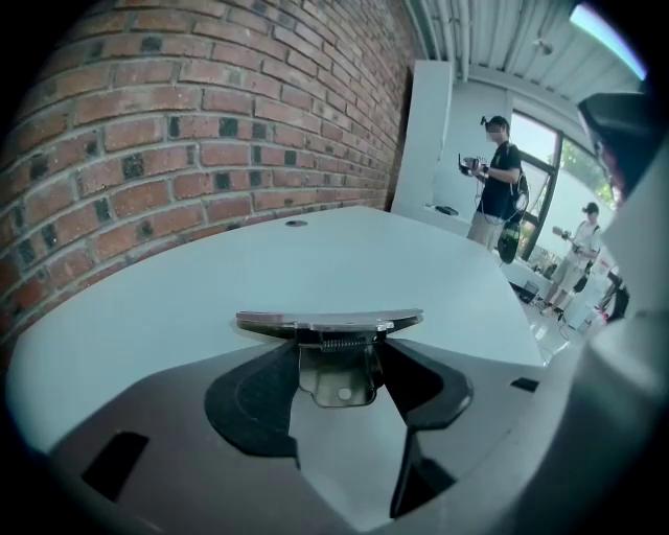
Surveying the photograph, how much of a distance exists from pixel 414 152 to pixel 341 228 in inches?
38.98

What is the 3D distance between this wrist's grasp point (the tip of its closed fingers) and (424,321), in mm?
103

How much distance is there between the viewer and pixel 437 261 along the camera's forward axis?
11.87 inches

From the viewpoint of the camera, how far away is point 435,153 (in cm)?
82.9

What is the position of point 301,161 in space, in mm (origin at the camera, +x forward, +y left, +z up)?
(420, 110, 315)

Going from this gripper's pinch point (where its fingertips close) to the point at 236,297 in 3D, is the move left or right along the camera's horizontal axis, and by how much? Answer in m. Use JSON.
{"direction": "left", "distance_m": 0.122}

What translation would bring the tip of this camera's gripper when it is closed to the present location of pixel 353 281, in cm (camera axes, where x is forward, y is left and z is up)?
(10.2, -1.3, 3.2)

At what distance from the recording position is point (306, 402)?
3.39 inches

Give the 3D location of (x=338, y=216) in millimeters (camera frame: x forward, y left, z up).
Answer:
(508, 0, 162)

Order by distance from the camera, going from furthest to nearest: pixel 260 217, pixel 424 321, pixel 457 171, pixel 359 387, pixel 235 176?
pixel 457 171 → pixel 260 217 → pixel 235 176 → pixel 424 321 → pixel 359 387

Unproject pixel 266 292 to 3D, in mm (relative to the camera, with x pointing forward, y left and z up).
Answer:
(174, 84, -31)

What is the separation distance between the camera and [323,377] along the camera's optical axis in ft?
0.272

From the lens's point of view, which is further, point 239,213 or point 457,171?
point 457,171

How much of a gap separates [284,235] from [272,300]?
0.633 feet

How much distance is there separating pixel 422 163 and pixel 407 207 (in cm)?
33.4

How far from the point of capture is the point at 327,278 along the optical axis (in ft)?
0.690

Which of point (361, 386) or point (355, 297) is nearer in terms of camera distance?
point (361, 386)

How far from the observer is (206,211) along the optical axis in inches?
10.61

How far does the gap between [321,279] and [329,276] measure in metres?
0.013

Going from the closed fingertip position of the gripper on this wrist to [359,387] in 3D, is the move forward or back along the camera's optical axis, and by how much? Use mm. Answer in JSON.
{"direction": "back", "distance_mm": 30}

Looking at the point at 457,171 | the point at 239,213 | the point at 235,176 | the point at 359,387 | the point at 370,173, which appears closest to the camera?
the point at 359,387

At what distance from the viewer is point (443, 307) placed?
182mm

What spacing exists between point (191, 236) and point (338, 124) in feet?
1.915

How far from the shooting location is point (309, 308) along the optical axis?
0.161 metres

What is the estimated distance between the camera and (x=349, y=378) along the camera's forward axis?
8.2 cm

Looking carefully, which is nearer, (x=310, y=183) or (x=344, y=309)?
(x=344, y=309)

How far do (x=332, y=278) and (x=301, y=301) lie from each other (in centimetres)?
5.8
